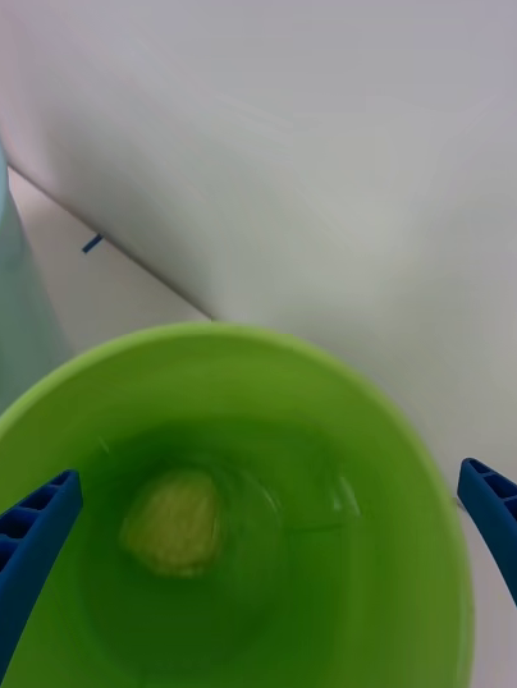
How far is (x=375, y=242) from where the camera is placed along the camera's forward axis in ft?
0.807

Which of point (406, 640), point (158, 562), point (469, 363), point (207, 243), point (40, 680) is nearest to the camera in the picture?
point (406, 640)

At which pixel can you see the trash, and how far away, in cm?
(174, 521), 30.1 cm

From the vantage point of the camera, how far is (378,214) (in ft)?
0.758

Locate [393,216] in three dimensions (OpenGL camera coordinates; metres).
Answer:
(0.061, 0.058, -0.227)

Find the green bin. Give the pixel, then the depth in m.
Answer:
(335, 640), 0.227 m

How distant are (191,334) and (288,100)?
111 millimetres

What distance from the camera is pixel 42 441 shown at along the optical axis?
0.599 ft

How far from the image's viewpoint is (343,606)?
233 millimetres

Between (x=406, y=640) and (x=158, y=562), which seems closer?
(x=406, y=640)

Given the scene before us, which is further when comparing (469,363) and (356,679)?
(469,363)

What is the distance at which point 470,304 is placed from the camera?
23.9cm

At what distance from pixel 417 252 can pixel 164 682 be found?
25.0 cm

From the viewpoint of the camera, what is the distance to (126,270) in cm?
43.4

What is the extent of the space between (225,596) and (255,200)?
23.0 cm

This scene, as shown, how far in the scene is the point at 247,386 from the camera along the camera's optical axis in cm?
22.1

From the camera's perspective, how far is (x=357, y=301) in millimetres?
290

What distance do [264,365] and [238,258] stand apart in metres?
0.147

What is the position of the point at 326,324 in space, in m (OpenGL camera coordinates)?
(0.044, 0.013, -0.327)
